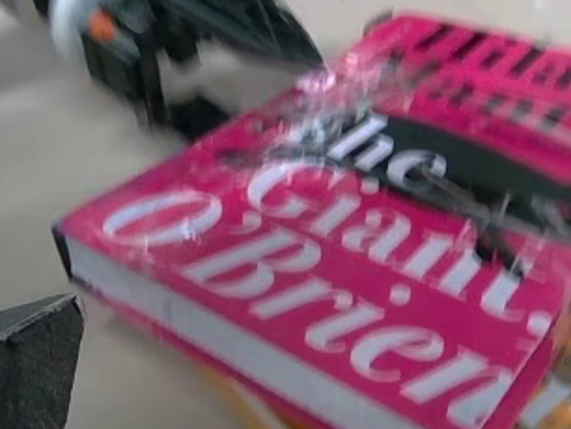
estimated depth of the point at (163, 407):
26.1 centimetres
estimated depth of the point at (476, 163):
28.4 centimetres
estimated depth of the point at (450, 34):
36.7 centimetres
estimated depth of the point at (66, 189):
33.2 centimetres
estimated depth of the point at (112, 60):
32.4 centimetres
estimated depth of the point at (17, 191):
33.2 centimetres
